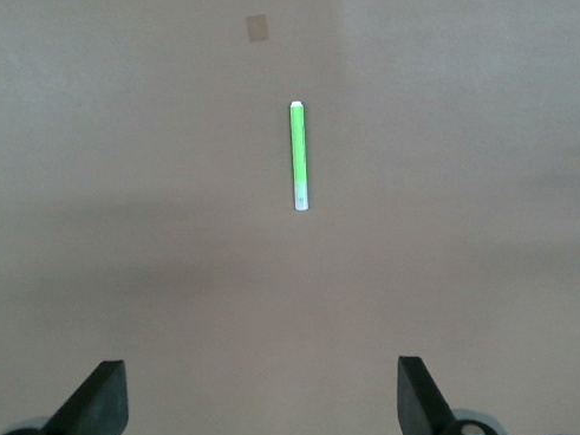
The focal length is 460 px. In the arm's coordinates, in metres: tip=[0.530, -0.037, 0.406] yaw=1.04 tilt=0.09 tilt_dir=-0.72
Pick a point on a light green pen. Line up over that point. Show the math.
Light green pen: at (295, 108)
Going straight down, the gripper lands at: (290, 183)
Error right in the image ≈ 0.009 m
Error up in the image ≈ 0.093 m
Image right, in the arm's axes = (cos(yaw), sin(yaw)) = (cos(1.04), sin(1.04)) = (0.506, 0.862)
Image up, in the arm's axes = (-sin(yaw), cos(yaw)) = (-0.862, 0.506)
Move = error right × image right + error up × image up = 0.009 × (0.506, 0.862) + 0.093 × (-0.862, 0.506) = (-0.076, 0.055) m
New position = tip + move = (0.530, -0.037) + (-0.076, 0.055) = (0.454, 0.018) m
Length of the move = √((-0.076)² + 0.055²) = 0.094 m
Lined up before the move (within 0.02 m)? 0.094 ≥ 0.02, so no
